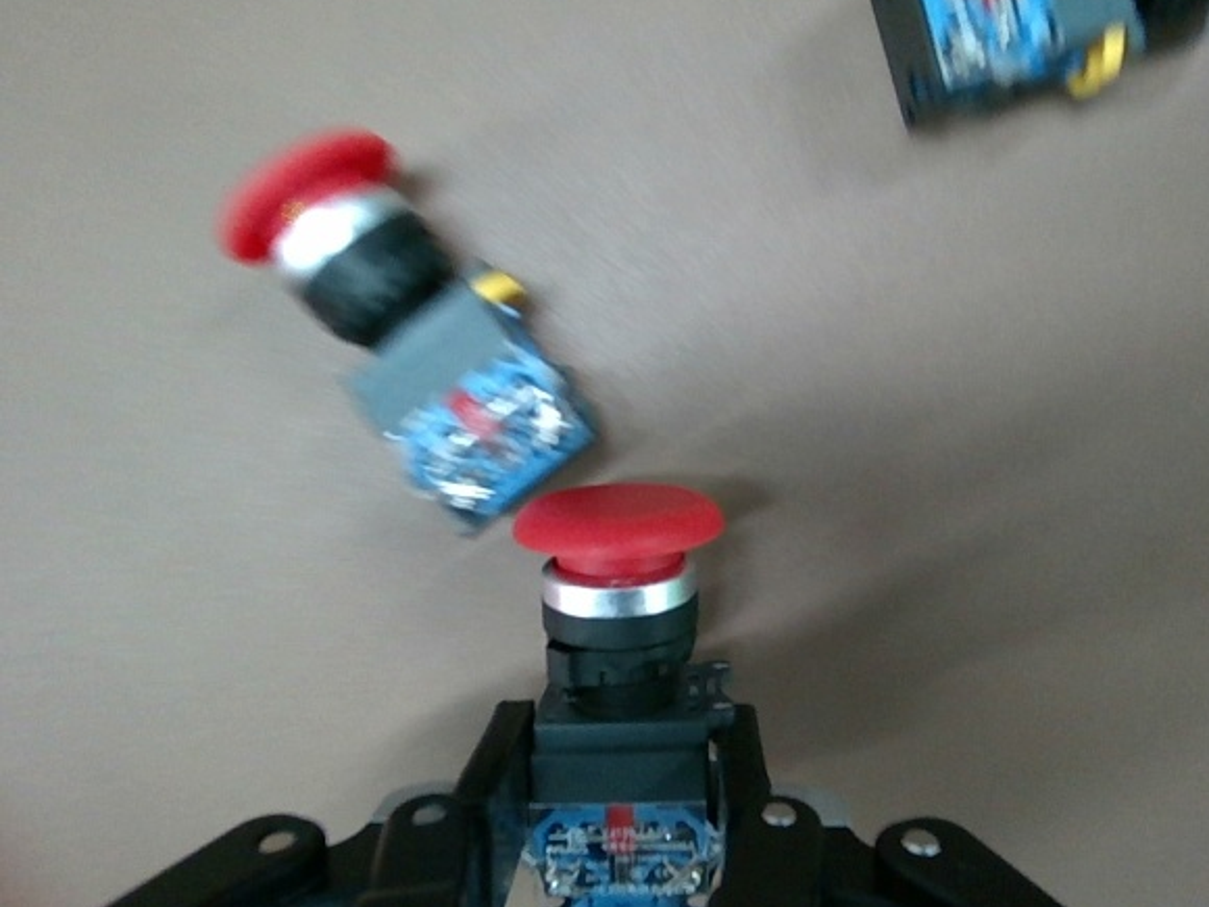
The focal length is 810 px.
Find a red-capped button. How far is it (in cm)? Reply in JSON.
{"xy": [322, 165], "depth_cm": 15.1}
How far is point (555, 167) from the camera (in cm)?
18.0
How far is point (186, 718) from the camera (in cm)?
18.8
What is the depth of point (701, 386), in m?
0.184
